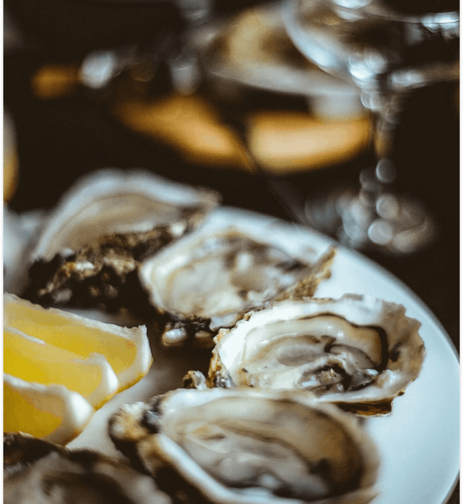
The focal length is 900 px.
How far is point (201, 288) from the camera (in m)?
0.393
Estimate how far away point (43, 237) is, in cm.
41.4
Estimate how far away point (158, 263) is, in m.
0.396
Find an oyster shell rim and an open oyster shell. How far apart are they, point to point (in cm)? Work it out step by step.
Oyster shell rim: at (347, 397), depth ≈ 32.8 cm
Open oyster shell: at (324, 351), depth ≈ 35.3 cm
Offset in the image plane ≈ 1.5 cm
Depth offset = 35.3 - 32.8 = 2.5 cm
Total distance = sqrt(offset in the image plane^2 + depth offset^2) = sqrt(1.5^2 + 2.5^2) = 2.9 cm
